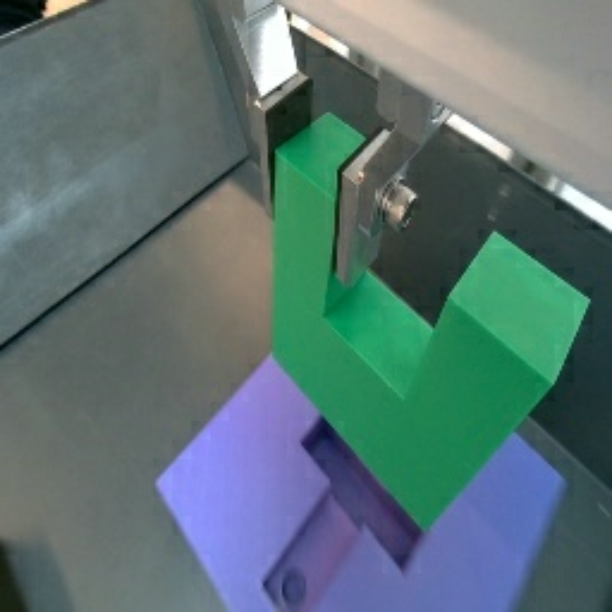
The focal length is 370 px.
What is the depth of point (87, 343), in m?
0.407
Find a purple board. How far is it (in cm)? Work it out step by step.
Pixel: (276, 508)
Edges: (175, 461), (529, 571)
Apparent size = √((529 − 175)² + (571 − 461)²) = 371 px
True size ≈ 27.1 cm
Distance from the camera = focal length × true size ÷ apparent size = 370 × 27.1 ÷ 371 = 27.0 cm
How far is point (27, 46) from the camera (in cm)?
41.3
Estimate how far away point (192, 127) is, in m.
0.504
